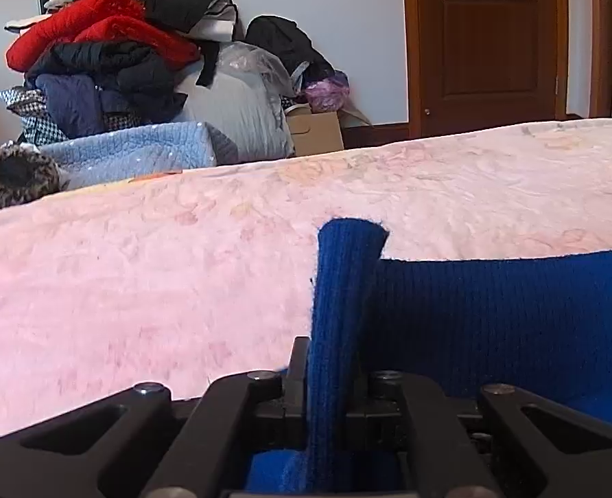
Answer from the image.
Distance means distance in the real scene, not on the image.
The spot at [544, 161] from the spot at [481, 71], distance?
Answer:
Best guess: 190 centimeters.
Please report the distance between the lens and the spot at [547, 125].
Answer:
73 centimeters or so.
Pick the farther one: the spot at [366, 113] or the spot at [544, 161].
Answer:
It's the spot at [366, 113].
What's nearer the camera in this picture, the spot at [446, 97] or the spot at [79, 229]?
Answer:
The spot at [79, 229] sits closer.
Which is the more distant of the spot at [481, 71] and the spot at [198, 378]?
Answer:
The spot at [481, 71], I'd say.
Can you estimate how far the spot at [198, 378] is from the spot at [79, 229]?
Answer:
33 centimeters or so.
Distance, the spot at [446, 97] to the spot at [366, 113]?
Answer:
I'd say 40 centimeters.
